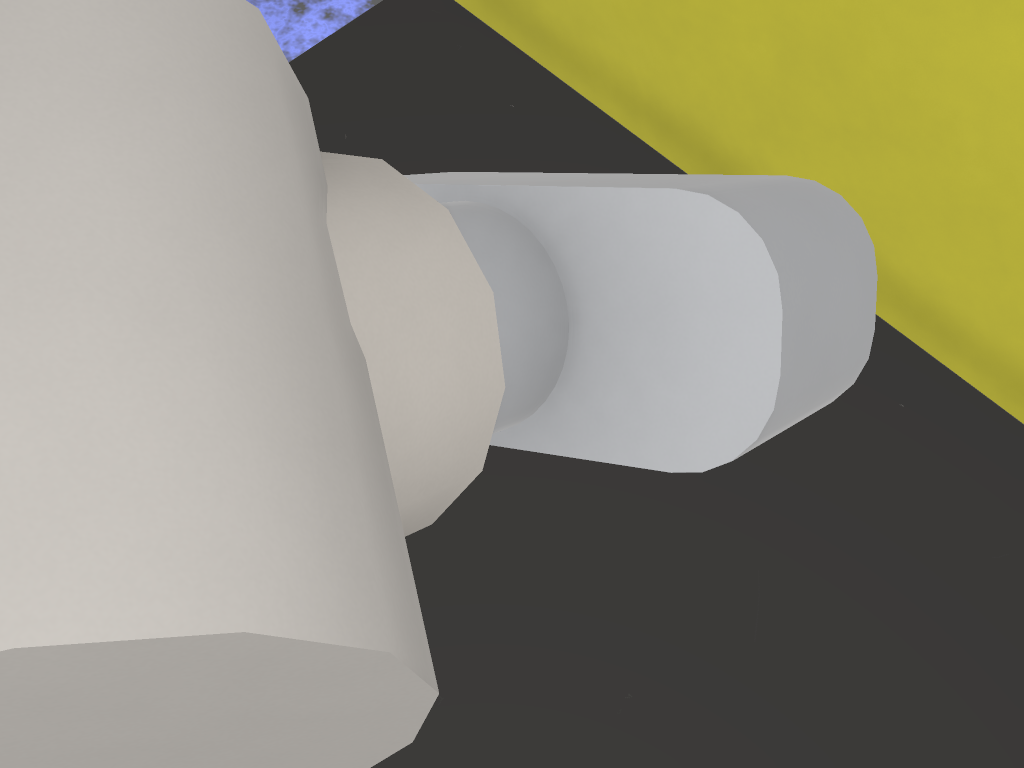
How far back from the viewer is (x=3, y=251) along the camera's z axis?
0.140 metres

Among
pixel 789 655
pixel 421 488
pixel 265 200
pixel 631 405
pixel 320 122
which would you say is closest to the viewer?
pixel 265 200

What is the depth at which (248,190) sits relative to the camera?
0.168 metres

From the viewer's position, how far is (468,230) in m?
0.248

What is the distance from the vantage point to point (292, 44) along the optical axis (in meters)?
1.870

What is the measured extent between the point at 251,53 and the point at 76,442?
8.0 cm

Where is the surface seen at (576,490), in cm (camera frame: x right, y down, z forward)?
(4.1, 6.8, 78.3)

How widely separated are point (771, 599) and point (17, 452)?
668 mm

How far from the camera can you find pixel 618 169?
914mm

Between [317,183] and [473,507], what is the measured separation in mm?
589

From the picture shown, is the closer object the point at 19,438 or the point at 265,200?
the point at 19,438

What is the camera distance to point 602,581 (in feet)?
2.470

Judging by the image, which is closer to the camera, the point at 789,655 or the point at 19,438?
the point at 19,438

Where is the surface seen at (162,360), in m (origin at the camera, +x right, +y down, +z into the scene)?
(-0.040, -0.003, 0.141)

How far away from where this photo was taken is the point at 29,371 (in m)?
0.133

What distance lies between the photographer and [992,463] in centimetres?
79.8

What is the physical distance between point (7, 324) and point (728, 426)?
0.502ft

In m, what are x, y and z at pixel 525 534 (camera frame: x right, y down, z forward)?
(0.008, 0.094, 0.767)

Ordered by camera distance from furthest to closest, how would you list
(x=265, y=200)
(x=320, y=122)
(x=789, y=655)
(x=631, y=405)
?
(x=320, y=122) > (x=789, y=655) > (x=631, y=405) > (x=265, y=200)

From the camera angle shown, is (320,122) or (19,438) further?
(320,122)

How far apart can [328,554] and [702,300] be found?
0.126 m

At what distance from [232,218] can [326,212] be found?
0.036 metres

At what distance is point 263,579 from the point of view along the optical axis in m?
0.133
